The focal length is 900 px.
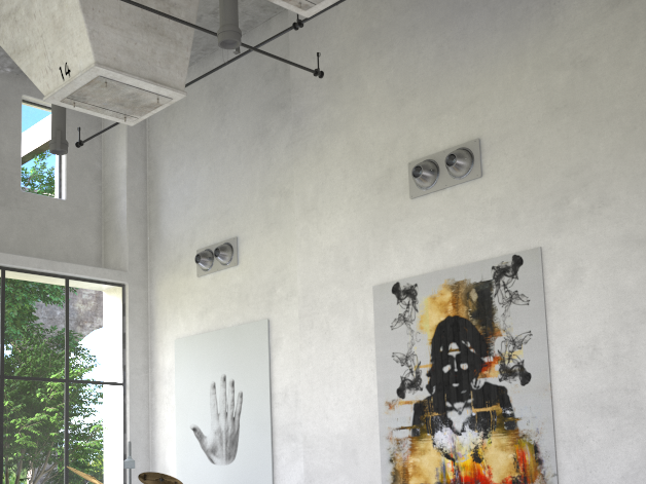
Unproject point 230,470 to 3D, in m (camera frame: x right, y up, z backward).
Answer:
(-1.40, -3.48, -13.49)

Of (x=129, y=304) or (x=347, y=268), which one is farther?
(x=129, y=304)

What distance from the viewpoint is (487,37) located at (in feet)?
35.9

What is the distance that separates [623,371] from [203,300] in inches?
294

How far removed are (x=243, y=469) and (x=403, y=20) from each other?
6685mm

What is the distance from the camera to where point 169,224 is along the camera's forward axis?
15655 millimetres

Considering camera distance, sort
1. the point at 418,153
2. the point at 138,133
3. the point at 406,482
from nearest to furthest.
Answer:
the point at 406,482, the point at 418,153, the point at 138,133

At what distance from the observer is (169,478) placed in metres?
11.6

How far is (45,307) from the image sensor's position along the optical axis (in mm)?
40013

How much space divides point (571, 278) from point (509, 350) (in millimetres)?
1011

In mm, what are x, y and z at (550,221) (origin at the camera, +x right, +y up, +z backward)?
(2399, 197, -9915)

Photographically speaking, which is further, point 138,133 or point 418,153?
point 138,133

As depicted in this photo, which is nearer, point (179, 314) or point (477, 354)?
point (477, 354)

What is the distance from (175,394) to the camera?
581 inches

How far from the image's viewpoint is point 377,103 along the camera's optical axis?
12.0m

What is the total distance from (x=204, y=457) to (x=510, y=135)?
6987mm

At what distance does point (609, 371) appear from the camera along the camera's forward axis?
30.0ft

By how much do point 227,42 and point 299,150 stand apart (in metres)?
4.03

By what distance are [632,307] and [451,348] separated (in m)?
2.15

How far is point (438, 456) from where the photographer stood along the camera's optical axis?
34.0ft

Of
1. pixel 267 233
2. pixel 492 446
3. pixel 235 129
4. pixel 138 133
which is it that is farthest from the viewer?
pixel 138 133

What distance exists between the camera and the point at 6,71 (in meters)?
15.6

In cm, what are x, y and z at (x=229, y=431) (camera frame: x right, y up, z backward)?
(-142, -291, -1364)
